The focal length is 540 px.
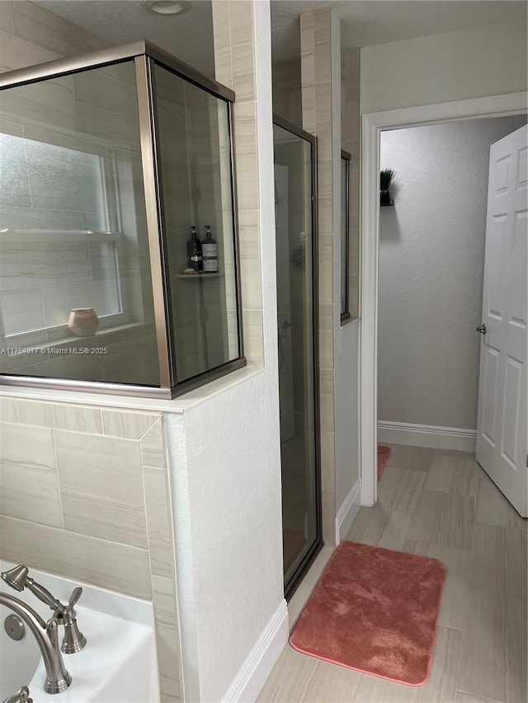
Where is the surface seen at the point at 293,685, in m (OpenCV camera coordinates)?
(0.10, 1.18, 1.91)

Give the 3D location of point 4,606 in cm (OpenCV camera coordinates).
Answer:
(-77, 76, 161)

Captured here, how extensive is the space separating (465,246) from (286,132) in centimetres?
206

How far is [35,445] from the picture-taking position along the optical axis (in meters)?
1.57

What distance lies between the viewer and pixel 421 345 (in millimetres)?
3947

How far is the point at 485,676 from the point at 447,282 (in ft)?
8.35

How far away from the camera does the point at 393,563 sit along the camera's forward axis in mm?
2586

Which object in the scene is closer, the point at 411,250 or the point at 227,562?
the point at 227,562

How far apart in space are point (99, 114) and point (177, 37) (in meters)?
1.41

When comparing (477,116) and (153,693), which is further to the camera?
(477,116)

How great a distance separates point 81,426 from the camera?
4.87 ft

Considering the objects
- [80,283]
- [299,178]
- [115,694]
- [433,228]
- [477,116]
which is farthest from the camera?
[433,228]

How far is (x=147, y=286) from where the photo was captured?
145 centimetres

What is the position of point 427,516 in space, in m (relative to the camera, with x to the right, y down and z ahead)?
(0.92, 0.92, 3.03)

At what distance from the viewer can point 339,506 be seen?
2.80 meters

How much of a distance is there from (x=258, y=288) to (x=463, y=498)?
2.18 meters

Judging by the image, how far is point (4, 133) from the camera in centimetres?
164

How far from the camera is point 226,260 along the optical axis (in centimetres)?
170

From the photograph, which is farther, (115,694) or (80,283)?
(80,283)

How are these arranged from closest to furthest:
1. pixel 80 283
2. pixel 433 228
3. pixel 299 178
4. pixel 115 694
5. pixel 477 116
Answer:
pixel 115 694 < pixel 80 283 < pixel 299 178 < pixel 477 116 < pixel 433 228

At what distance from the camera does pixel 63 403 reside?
1.49 metres

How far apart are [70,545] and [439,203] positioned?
125 inches

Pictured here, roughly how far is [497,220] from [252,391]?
227 centimetres
